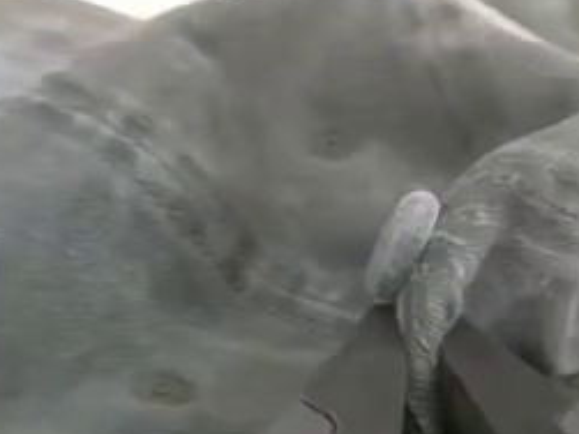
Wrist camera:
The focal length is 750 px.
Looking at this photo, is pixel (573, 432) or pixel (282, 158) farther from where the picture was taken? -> Pixel (282, 158).
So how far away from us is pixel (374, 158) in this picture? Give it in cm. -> 14.0 cm.
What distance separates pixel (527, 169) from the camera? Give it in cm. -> 10.9 cm.
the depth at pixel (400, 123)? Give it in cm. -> 14.2 cm.
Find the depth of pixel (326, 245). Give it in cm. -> 13.3 cm.
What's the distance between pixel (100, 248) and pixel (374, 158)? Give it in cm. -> 5.2 cm.
